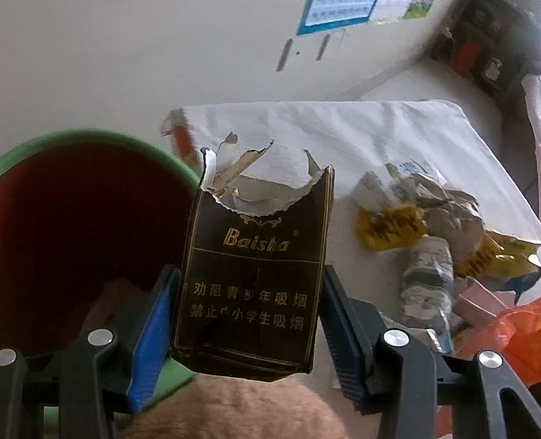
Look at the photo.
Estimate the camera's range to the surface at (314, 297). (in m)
0.103 metres
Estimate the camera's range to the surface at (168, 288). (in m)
0.099 metres
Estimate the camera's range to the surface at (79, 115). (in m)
0.389 metres
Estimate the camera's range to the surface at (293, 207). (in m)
0.117 metres
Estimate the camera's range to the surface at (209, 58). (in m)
0.518 metres
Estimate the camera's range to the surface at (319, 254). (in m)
0.109 metres
